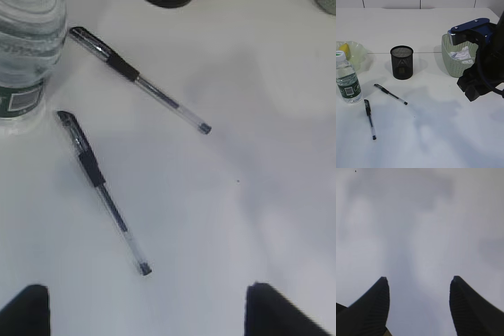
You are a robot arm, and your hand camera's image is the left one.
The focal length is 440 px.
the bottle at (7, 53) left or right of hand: Left
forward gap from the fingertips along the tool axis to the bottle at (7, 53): 15.0 cm
